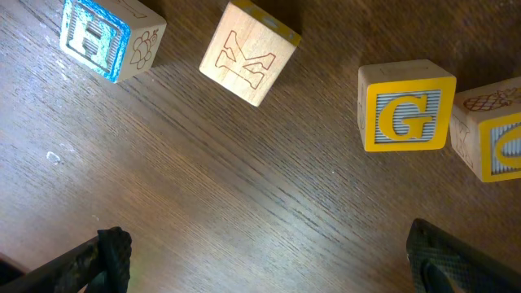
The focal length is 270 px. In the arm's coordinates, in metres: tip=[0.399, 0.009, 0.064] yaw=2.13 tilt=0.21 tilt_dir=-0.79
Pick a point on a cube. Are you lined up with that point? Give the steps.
Cube: at (405, 89)
Going straight down, the gripper lands at: (284, 148)
Error right in the image ≈ 0.049 m
Error up in the image ≈ 0.047 m
Image right, in the arm's axes = (cos(yaw), sin(yaw)) = (cos(2.13), sin(2.13)) = (-0.531, 0.848)
Image up, in the arm's axes = (-sin(yaw), cos(yaw)) = (-0.848, -0.531)
Move = error right × image right + error up × image up = 0.049 × (-0.531, 0.848) + 0.047 × (-0.848, -0.531) = (-0.066, 0.017) m
Goal = tip + move = (0.399, 0.009) + (-0.066, 0.017) = (0.333, 0.026) m
Distance to move = √((-0.066)² + 0.017²) = 0.068 m
Lined up (within 0.02 m)? 0.068 ≥ 0.02, so no
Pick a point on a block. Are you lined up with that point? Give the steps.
Block: at (254, 43)
Going straight down, the gripper lands at: (284, 148)
Error right in the image ≈ -0.011 m
Error up in the image ≈ 0.061 m
Image right, in the arm's axes = (cos(yaw), sin(yaw)) = (cos(2.13), sin(2.13)) = (-0.531, 0.848)
Image up, in the arm's axes = (-sin(yaw), cos(yaw)) = (-0.848, -0.531)
Move = error right × image right + error up × image up = -0.011 × (-0.531, 0.848) + 0.061 × (-0.848, -0.531) = (-0.046, -0.042) m
Goal = tip + move = (0.399, 0.009) + (-0.046, -0.042) = (0.353, -0.033) m
Distance to move = √((-0.046)² + (-0.042)²) = 0.062 m
Lined up (within 0.02 m)? 0.062 ≥ 0.02, so no
